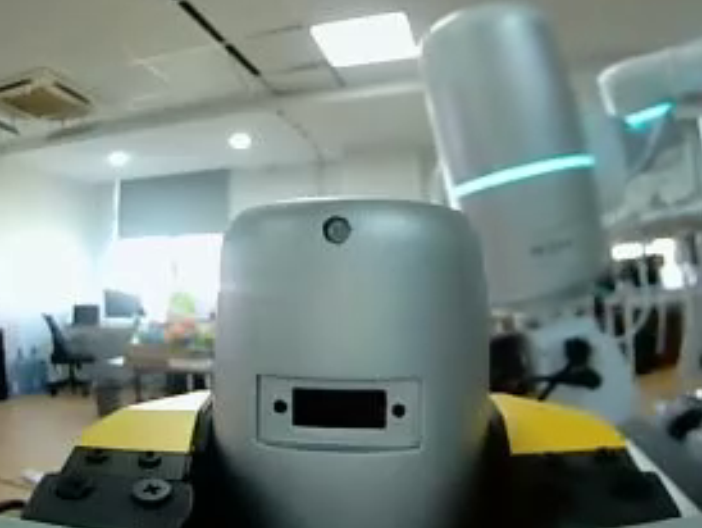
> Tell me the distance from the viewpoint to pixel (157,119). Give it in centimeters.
Its depth is about 433.4 centimeters.
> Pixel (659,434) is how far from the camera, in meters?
Its depth is about 0.644 meters.
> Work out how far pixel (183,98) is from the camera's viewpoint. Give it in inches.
That's 162.1 inches.
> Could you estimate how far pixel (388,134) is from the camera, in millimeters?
That's 4979 millimeters.
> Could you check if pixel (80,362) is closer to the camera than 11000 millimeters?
Yes.
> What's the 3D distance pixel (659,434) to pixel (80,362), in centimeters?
551.2 centimeters or so.
